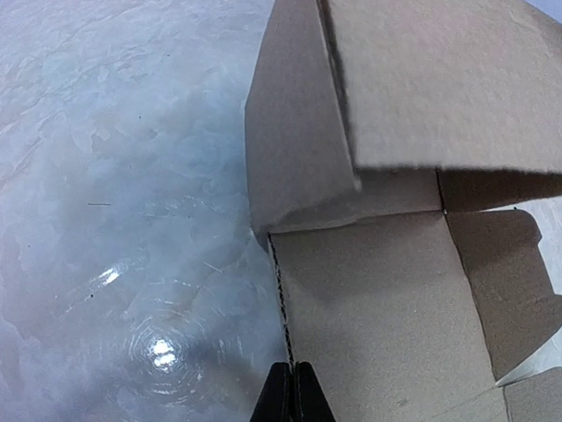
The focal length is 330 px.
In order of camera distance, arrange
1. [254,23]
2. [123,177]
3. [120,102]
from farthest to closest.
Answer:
1. [254,23]
2. [120,102]
3. [123,177]

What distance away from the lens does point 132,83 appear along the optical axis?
183 mm

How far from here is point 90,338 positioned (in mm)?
115

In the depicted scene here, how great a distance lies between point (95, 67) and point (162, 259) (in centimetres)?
15.3

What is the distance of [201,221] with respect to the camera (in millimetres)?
147

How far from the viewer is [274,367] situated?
87 mm

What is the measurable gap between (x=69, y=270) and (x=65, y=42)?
196 mm

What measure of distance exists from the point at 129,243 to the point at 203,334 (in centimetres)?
5.3

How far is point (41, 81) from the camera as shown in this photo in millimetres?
177

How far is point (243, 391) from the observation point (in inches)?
4.57

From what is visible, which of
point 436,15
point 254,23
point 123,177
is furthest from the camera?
point 254,23

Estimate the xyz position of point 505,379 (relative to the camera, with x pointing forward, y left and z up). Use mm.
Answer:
(125, -116, -87)

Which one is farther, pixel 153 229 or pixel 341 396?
pixel 153 229

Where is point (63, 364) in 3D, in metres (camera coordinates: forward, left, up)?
(0.107, 0.094, -0.065)

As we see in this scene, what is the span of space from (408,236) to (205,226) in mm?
98

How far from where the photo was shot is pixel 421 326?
0.439 ft

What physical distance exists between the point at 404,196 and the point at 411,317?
63mm

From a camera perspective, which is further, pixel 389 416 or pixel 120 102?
pixel 120 102

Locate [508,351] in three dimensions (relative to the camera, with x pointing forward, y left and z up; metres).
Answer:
(0.129, -0.117, -0.072)

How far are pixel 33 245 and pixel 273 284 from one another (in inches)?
4.74

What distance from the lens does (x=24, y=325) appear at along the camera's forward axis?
111 mm

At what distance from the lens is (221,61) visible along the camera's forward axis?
202 millimetres

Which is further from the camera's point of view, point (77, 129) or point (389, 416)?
point (77, 129)
